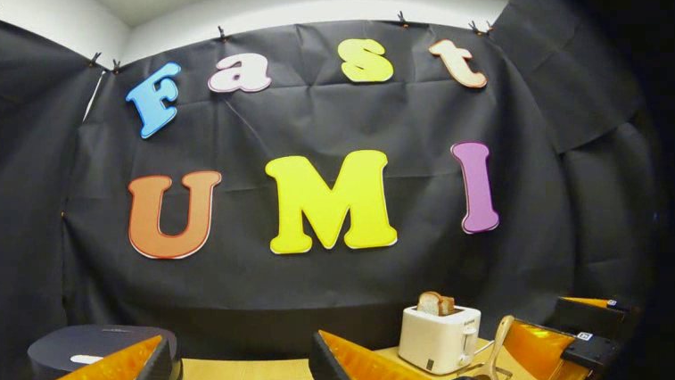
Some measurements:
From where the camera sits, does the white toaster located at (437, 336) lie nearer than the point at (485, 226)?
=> Yep
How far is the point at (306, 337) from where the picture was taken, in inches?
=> 25.6 inches
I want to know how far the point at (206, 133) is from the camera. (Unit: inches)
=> 32.2 inches
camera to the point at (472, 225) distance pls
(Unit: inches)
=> 28.2 inches
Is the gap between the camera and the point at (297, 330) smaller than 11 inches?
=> Nope
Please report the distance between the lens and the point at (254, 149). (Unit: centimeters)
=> 78.8 centimeters
